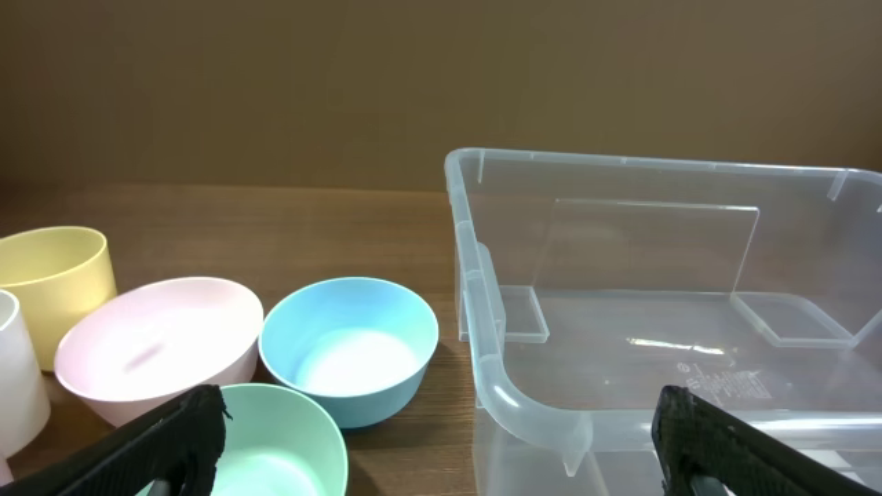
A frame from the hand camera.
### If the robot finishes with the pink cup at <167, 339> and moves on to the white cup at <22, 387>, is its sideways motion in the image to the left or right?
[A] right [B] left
B

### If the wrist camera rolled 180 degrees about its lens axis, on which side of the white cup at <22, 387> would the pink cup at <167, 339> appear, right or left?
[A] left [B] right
A

